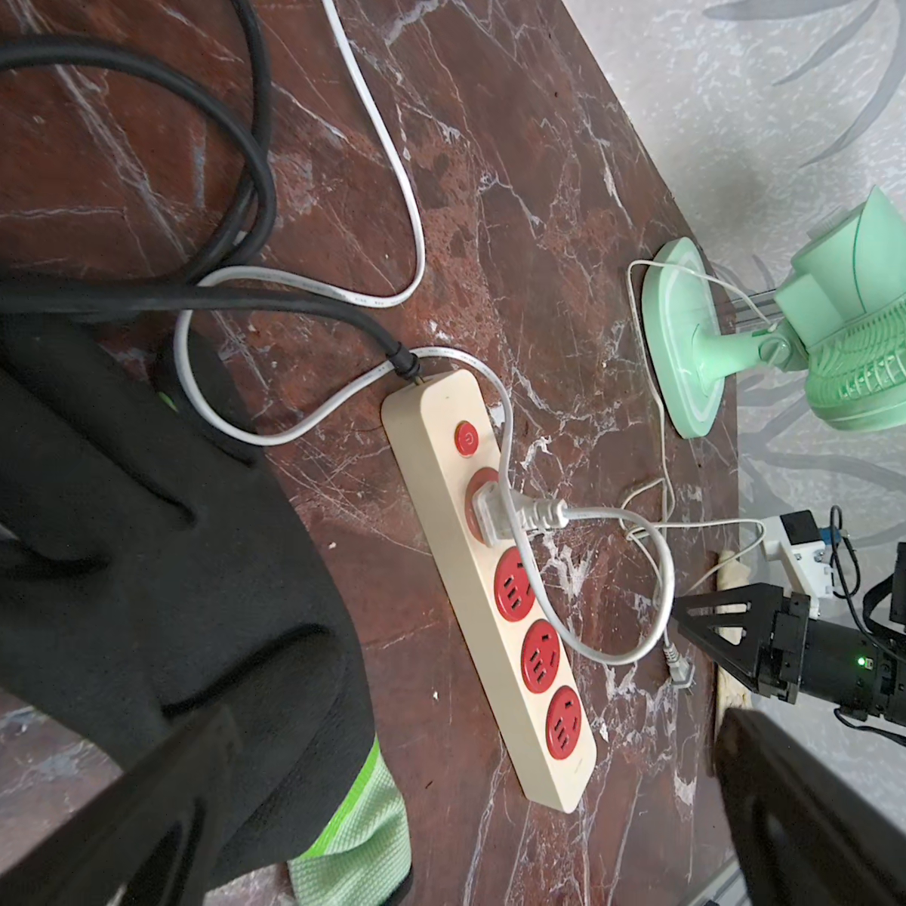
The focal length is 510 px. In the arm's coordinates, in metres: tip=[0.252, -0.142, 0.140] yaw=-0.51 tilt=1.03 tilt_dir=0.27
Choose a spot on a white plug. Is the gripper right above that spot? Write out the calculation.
White plug: at (498, 509)
Spot straight below the gripper: (204, 655)
Error right in the picture ≈ 0.114 m
Error up in the picture ≈ 0.050 m
Picture right, in the arm's axes = (cos(yaw), sin(yaw)) = (cos(-0.51), sin(-0.51)) = (0.873, -0.488)
Picture up, in the arm's axes = (-sin(yaw), cos(yaw)) = (0.488, 0.873)
Move = error right · picture right + error up · picture up = 0.114 · (0.873, -0.488) + 0.050 · (0.488, 0.873) = (0.124, -0.012) m
New position = tip + move = (0.252, -0.142) + (0.124, -0.012) = (0.376, -0.154) m
Length of the move = √(0.124² + (-0.012)²) = 0.125 m
Lined up (within 0.02 m)? 0.125 ≥ 0.02, so no
